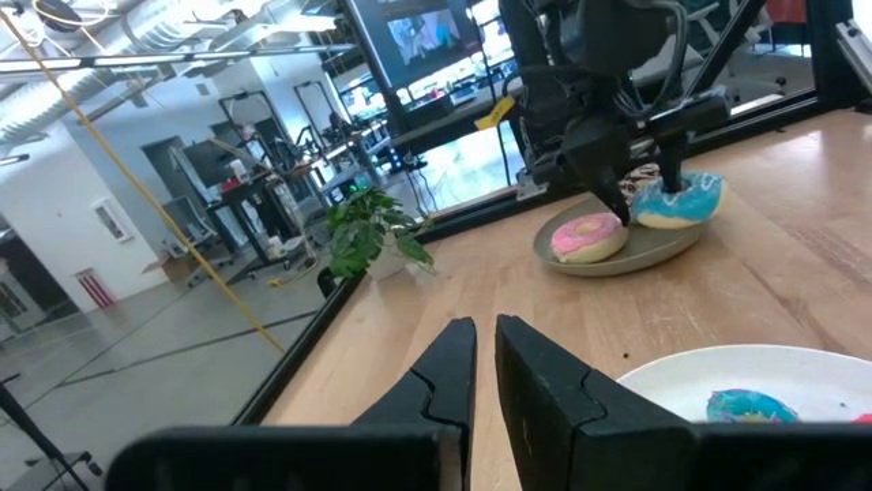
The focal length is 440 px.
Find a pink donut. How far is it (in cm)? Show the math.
Pixel: (589, 239)
Edge pixels: (554, 251), (623, 227)
Size in pixels = sqrt((623 - 554)^2 + (251 - 227)^2) = 73 px
Actual size: about 7.5 cm
Distance = focal length * actual size / size in pixels = 440 * 7.5 / 73 = 45.2 cm
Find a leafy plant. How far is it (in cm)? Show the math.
Pixel: (368, 217)
Edge pixels: (331, 235), (413, 228)
Size in pixels = sqrt((413 - 331)^2 + (235 - 228)^2) = 82 px
Actual size: about 12.2 cm
Distance = focal length * actual size / size in pixels = 440 * 12.2 / 82 = 65.5 cm
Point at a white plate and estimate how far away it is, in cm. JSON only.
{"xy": [819, 381], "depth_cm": 24.5}
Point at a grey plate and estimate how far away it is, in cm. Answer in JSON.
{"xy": [651, 246], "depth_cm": 44.4}
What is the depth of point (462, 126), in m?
1.085
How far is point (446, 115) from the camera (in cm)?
111.7
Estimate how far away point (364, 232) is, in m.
0.646
